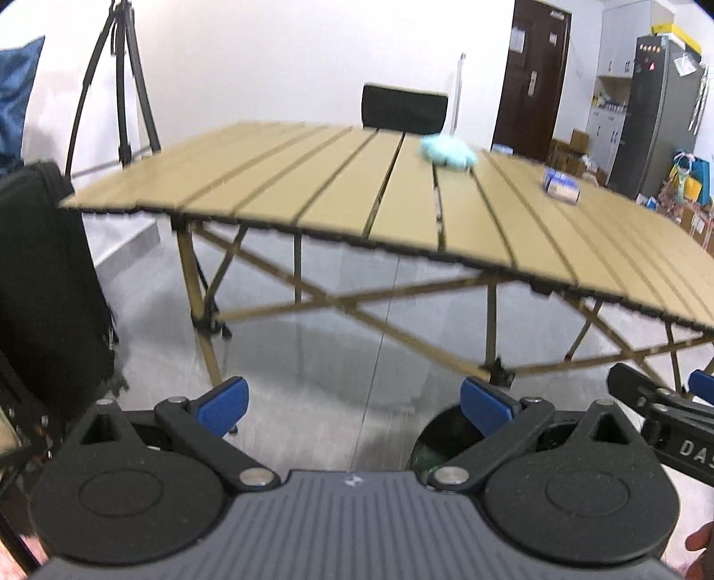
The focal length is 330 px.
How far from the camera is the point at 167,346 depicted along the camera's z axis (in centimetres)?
77.4

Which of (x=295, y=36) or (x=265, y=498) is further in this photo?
(x=295, y=36)

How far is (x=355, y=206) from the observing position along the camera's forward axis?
295 mm

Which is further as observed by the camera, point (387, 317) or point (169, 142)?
point (169, 142)

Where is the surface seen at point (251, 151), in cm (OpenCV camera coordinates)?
(-15.9, -22.3, 45.3)

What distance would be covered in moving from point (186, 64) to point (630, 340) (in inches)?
112.62

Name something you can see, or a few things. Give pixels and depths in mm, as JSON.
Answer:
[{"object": "box", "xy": [560, 184], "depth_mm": 415}, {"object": "bin", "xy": [439, 435], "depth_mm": 435}, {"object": "bench", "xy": [338, 196], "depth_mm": 313}]

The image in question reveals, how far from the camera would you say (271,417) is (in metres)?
0.658

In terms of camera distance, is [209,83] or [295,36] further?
[209,83]

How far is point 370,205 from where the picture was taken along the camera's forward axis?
0.986 feet

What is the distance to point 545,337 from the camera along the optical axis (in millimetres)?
924

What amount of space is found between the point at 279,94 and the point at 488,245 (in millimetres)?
1942

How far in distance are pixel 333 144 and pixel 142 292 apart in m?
0.822

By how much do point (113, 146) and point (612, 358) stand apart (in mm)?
1364

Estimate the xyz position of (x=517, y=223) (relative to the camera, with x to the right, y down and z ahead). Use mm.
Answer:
(169, -79, 313)

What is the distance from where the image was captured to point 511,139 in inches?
137.28

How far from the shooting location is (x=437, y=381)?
77.4 cm

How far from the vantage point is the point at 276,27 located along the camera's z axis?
1.429 m
